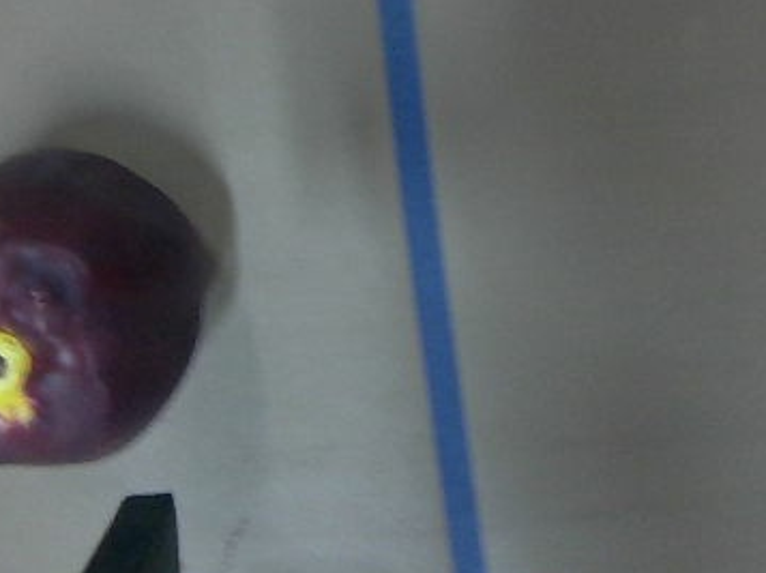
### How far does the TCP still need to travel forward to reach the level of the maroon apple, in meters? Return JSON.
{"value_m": 0.075}

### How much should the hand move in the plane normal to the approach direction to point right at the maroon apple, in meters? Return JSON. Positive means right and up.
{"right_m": -0.096, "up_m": 0.012}

